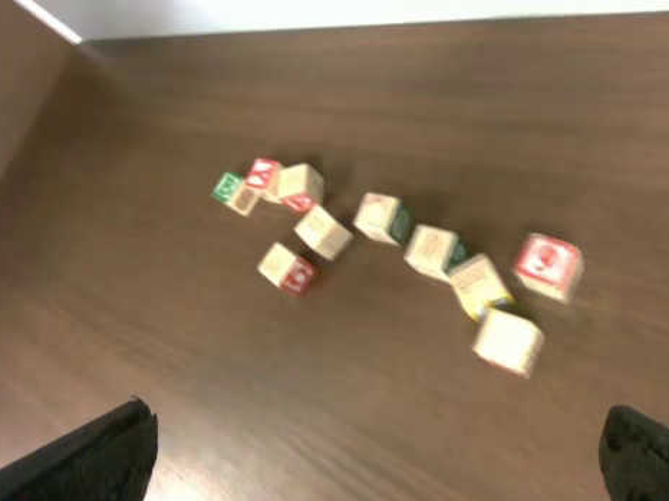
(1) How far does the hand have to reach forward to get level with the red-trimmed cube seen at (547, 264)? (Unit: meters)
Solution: 0.194m from the fingertips.
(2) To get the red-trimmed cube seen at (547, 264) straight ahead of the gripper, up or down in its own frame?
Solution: Go down.
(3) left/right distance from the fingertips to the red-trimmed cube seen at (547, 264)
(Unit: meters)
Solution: That's 0.107m right.
